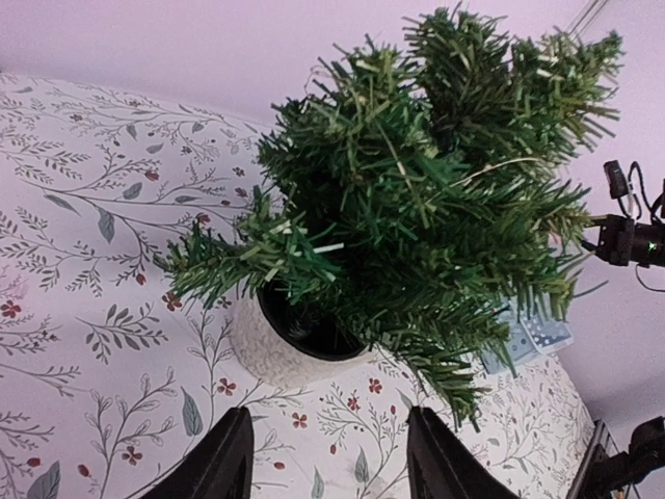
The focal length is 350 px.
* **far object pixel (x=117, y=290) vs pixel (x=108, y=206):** pixel (x=108, y=206)
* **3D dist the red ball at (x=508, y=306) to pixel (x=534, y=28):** not found
